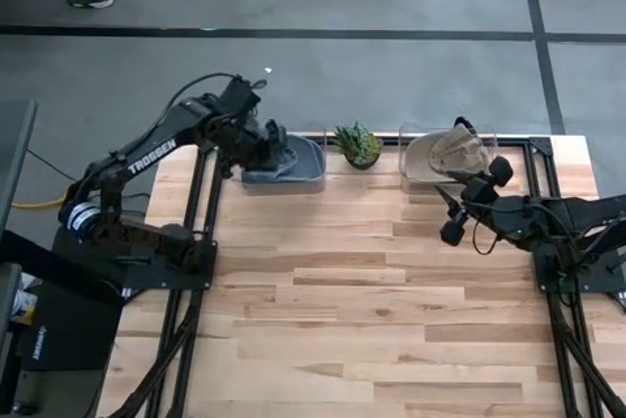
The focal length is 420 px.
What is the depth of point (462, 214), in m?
0.791
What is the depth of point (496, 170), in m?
0.771
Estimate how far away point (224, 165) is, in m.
0.920
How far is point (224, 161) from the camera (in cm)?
92.5
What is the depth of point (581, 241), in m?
0.898
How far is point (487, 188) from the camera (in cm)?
71.8
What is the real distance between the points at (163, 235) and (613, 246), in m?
0.919
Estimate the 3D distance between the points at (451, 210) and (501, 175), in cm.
11.2
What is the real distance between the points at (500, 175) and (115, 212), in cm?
66.9
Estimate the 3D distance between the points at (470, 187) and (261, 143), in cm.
45.4
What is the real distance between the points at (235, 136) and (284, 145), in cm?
10.0
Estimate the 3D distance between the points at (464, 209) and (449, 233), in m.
0.064
